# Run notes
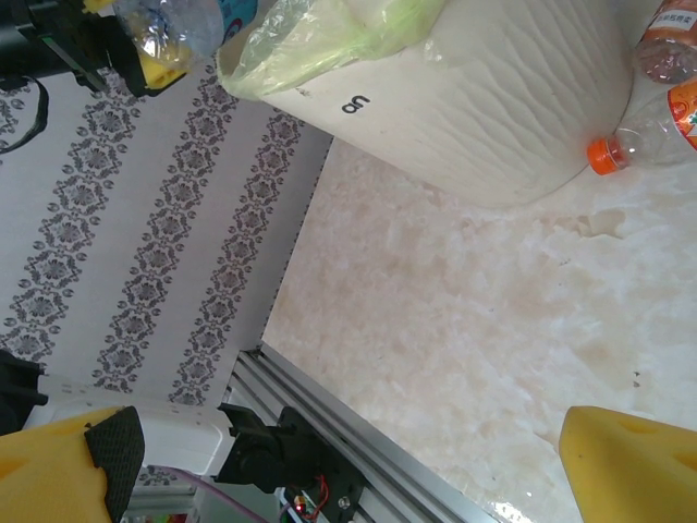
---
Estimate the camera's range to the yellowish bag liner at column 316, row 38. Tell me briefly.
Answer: The yellowish bag liner at column 316, row 38 sits about 24.7 centimeters away.
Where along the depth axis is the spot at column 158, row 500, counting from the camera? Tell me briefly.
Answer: Looks like 75.8 centimeters.
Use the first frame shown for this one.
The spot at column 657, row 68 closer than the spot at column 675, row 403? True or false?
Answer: false
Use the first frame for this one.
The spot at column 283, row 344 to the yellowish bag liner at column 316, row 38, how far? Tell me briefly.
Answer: Straight line: 54.8 centimeters.
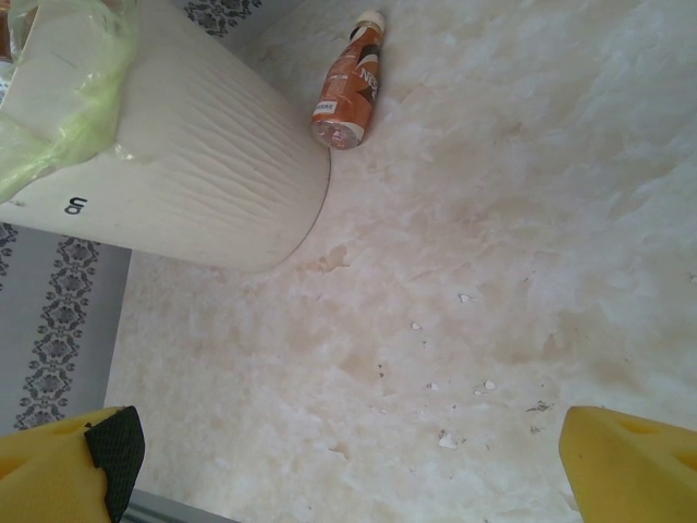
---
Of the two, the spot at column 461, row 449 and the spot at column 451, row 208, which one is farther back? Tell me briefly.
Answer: The spot at column 451, row 208 is farther.
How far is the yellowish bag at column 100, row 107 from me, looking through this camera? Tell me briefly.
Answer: Close to 30.0 centimeters.
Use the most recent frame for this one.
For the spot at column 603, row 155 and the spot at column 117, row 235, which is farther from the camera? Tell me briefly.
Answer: The spot at column 117, row 235, I'd say.
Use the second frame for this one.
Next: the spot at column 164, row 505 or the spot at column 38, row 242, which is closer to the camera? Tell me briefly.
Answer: The nearer one is the spot at column 164, row 505.
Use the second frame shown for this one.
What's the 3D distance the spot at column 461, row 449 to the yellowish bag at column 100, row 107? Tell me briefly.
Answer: About 36.7 centimeters, straight-line.
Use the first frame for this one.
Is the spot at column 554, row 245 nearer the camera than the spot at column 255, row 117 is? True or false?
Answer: true
